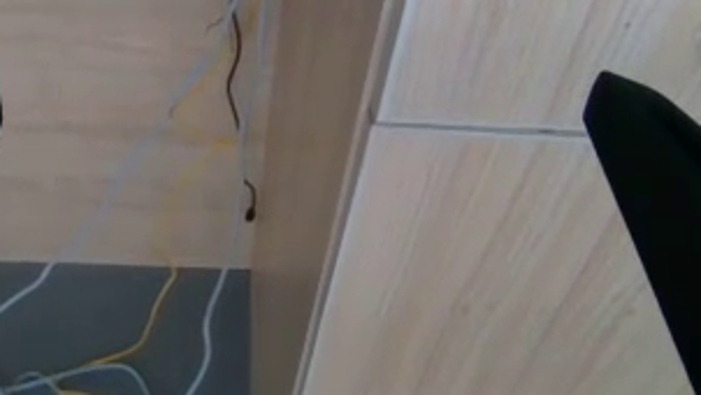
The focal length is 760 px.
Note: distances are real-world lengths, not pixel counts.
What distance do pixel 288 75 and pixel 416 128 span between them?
0.391 meters

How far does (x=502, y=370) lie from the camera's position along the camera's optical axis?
0.644 metres

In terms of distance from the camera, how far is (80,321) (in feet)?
3.884

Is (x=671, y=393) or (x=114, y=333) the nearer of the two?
(x=671, y=393)

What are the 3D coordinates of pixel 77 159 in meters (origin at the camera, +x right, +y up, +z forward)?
(-0.401, 0.054, 1.073)

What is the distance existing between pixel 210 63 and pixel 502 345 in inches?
21.53

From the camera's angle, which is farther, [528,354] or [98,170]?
[98,170]

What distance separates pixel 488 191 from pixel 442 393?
250 millimetres

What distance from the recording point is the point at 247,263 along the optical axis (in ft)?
4.204

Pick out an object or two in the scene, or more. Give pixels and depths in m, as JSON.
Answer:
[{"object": "cabinet fronts", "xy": [593, 228], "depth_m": 0.518}]

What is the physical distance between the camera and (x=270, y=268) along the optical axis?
0.940 metres

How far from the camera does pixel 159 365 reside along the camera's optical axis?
1.168 metres

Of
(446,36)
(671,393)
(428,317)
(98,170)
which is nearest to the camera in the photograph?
(446,36)

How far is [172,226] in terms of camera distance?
1.202m

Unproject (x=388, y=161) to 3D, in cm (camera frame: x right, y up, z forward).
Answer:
(2.2, 2.2, 46.3)

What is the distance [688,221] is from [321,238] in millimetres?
462

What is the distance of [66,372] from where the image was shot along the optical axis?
1.135m

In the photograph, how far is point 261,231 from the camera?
106.3 centimetres
